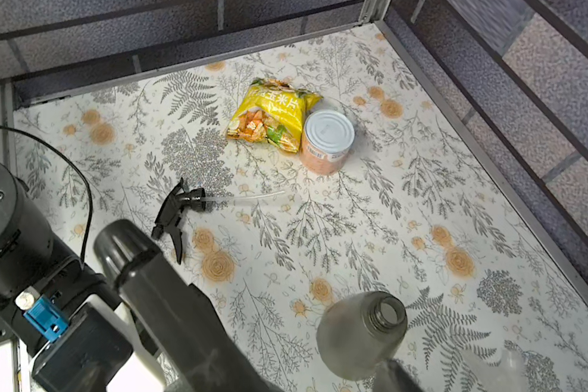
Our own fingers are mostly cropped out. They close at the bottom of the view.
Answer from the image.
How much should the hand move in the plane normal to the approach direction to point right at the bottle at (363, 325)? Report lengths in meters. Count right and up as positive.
[0.121, -0.221]
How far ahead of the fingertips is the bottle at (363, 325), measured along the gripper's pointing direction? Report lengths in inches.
8.5
